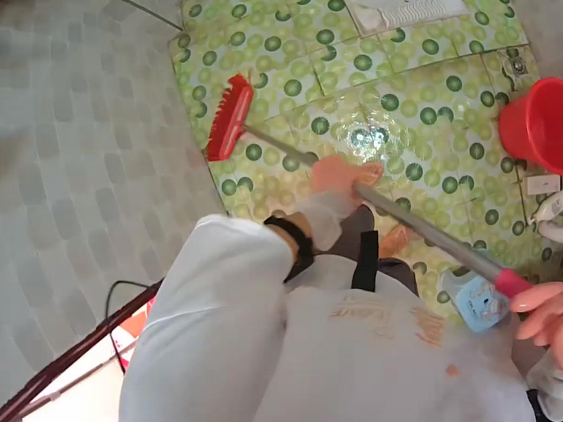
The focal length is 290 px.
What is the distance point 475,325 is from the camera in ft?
3.040

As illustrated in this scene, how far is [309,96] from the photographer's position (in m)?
1.101

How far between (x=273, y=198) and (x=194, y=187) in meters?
0.345

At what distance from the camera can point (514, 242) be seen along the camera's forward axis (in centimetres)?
98.4

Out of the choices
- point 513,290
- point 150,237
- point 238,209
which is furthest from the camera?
point 238,209

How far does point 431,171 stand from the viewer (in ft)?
3.448

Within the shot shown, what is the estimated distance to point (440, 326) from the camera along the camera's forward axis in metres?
0.196

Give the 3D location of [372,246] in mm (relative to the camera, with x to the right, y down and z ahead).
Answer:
(152, 60, 458)

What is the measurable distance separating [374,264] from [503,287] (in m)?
0.212

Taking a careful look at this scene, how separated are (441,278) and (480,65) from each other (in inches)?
38.99

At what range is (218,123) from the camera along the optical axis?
3.942 ft

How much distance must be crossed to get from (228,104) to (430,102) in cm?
86.1

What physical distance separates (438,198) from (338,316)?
1.071 m

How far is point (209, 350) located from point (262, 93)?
114.4cm

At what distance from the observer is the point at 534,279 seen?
982 mm

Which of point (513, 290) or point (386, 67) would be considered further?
point (386, 67)

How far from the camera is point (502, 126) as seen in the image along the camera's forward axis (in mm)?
916

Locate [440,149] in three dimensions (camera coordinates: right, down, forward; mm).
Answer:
(648, -258, 1024)

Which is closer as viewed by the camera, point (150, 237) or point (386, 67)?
point (150, 237)

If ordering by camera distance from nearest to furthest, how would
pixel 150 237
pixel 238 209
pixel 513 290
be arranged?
pixel 513 290 → pixel 150 237 → pixel 238 209

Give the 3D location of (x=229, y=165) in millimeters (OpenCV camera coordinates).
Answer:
(-238, -203, 1271)

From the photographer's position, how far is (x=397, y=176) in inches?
43.19
